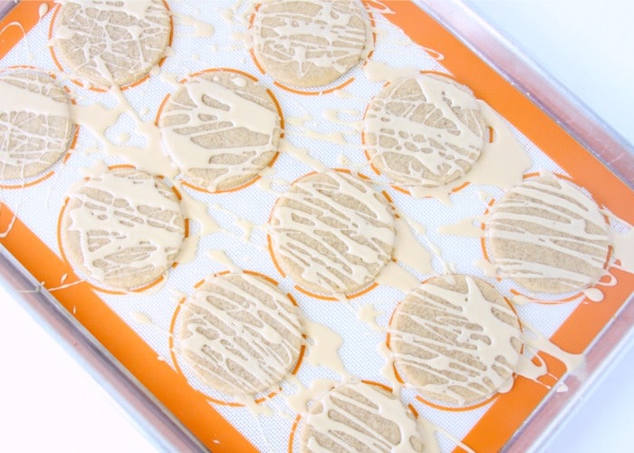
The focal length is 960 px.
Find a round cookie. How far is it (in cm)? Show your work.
Position in the image: (456, 340)
Edge pixels: (400, 303), (512, 378)
Span in the image = √((512 − 400)² + (378 − 303)²) = 135 px
Physical span ≈ 8.0 cm
Depth = focal length × physical span / span in the image = 960 × 8.0 / 135 = 56.9 cm
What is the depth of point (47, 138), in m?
0.599
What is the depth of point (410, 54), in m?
0.614
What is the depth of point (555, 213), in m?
0.590
